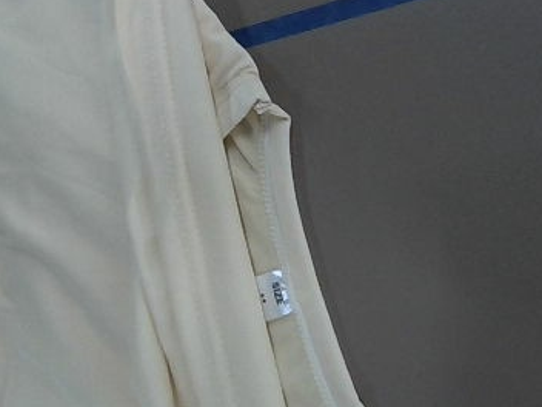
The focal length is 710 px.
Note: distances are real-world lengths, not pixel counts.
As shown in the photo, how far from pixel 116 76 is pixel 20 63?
6.1cm

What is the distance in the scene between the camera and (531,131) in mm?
283

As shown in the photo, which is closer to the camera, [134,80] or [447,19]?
[447,19]

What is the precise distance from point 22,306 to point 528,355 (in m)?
0.24

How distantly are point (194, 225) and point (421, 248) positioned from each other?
0.336 ft

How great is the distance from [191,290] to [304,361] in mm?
59

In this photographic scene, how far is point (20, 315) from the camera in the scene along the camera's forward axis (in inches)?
14.46

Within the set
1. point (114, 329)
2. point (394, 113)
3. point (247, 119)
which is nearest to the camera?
point (394, 113)

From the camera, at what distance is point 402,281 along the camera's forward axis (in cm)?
30.3

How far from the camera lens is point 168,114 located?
0.33 meters

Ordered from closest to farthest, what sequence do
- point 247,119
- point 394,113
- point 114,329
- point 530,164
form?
point 530,164 → point 394,113 → point 247,119 → point 114,329

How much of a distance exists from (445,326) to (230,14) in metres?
0.17

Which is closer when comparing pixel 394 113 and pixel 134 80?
pixel 394 113

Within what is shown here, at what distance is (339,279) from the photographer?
1.029 ft

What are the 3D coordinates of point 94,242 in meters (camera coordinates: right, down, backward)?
(-0.085, 0.019, -0.352)

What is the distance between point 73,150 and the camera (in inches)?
14.17

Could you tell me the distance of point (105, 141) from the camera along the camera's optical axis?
353 mm

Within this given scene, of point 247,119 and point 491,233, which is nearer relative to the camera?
point 491,233

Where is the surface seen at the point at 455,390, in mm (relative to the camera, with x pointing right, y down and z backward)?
(76, 77, -295)

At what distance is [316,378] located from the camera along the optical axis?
31.5 cm

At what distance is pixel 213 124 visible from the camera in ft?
1.06

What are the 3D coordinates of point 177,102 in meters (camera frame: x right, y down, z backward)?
(-0.043, -0.047, -0.329)

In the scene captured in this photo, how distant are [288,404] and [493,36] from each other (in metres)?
0.18
